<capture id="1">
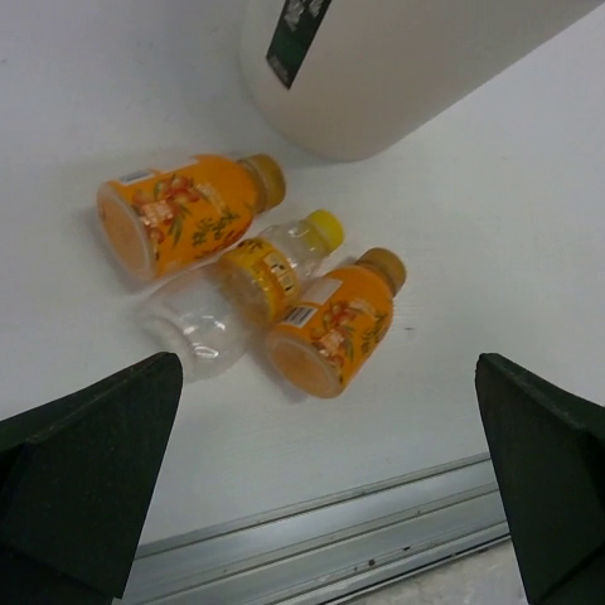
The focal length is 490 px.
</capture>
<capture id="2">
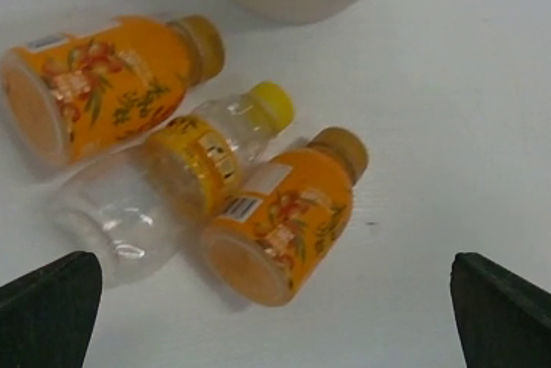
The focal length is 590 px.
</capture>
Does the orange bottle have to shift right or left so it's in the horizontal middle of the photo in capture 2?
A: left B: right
B: right

